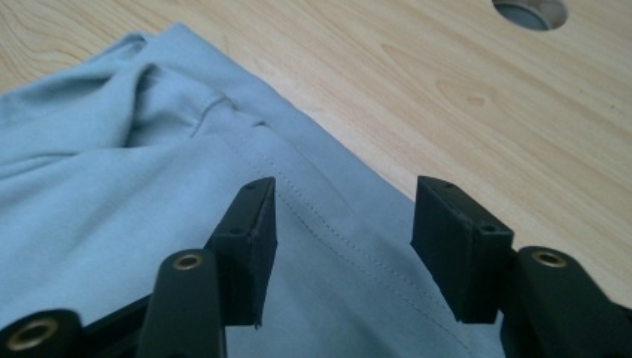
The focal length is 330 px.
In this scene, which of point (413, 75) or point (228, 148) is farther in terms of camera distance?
point (413, 75)

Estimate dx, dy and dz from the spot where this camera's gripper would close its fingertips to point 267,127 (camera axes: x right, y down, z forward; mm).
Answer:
(-30, -30, 34)

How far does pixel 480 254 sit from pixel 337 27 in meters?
0.169

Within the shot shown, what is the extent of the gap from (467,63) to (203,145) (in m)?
0.156

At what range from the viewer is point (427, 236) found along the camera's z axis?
92mm

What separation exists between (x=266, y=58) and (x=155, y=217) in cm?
11.1

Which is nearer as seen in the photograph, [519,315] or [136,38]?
[519,315]

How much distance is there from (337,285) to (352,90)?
4.26 inches

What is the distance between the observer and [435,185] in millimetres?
92

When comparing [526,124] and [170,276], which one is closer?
[170,276]

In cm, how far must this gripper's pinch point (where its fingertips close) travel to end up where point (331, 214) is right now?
1.4

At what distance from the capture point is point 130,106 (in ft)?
0.429

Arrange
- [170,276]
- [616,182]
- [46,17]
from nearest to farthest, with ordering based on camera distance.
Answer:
[170,276] < [616,182] < [46,17]

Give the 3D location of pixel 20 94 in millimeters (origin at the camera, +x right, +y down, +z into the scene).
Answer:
(-139, -40, 152)

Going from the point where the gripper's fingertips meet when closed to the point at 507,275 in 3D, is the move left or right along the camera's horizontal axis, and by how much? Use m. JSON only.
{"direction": "right", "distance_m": 0.032}

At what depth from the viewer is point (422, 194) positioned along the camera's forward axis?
0.095m

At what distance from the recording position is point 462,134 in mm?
167

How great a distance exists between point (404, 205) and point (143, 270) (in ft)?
0.327

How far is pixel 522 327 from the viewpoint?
61 millimetres

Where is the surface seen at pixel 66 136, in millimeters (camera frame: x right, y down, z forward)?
(-93, -16, 120)

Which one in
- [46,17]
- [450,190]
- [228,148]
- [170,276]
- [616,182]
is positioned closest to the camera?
[170,276]

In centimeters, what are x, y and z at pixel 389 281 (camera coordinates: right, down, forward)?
(2.6, 3.5, 11.2)

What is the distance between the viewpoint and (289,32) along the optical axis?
7.60 inches

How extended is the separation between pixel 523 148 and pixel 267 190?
0.466ft

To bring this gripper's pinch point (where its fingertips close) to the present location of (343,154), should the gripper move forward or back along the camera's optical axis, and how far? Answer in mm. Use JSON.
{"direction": "forward", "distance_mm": 42}

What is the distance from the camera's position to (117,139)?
125 mm

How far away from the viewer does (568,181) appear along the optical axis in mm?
158
